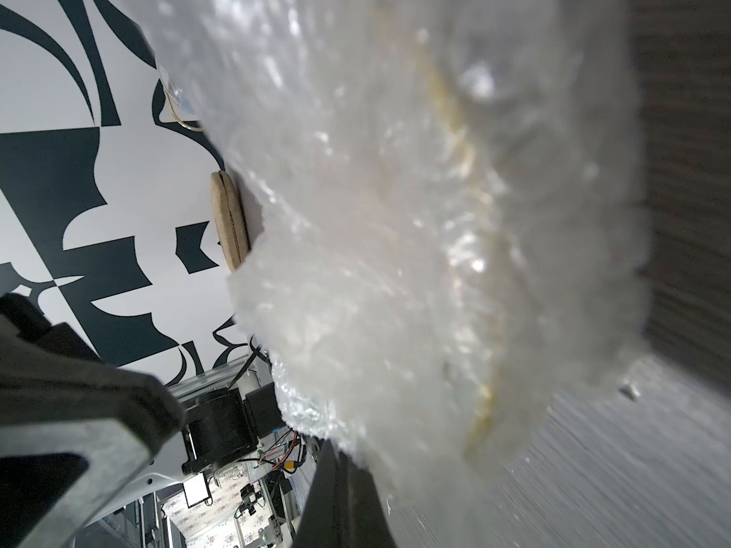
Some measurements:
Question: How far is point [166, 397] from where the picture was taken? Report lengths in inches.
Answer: 2.8 in

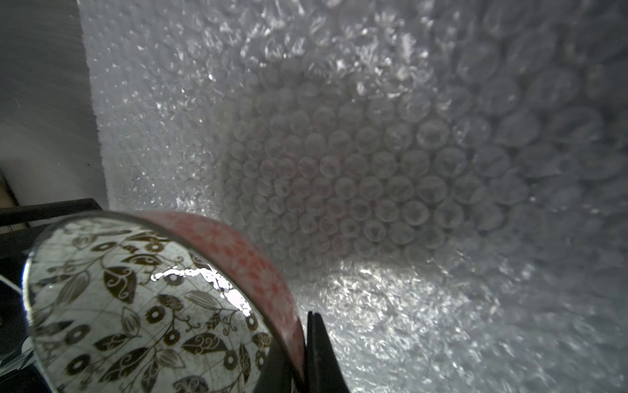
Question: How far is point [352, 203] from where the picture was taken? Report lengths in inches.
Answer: 3.9 in

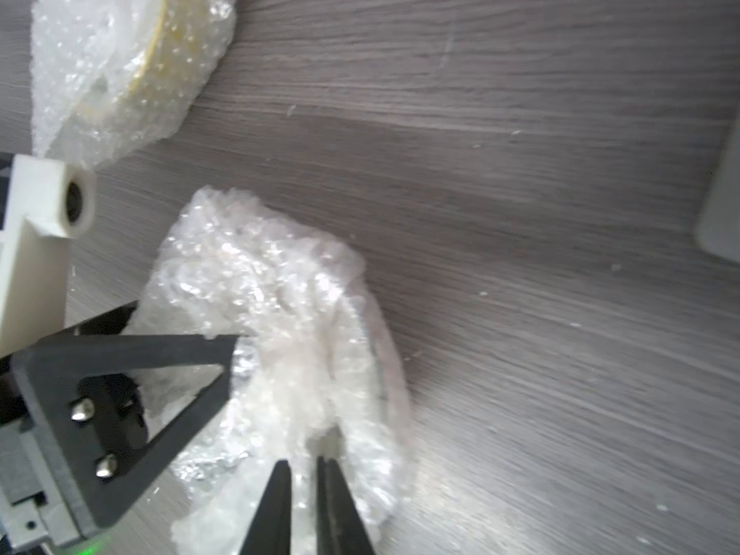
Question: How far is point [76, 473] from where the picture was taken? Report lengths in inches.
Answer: 3.9 in

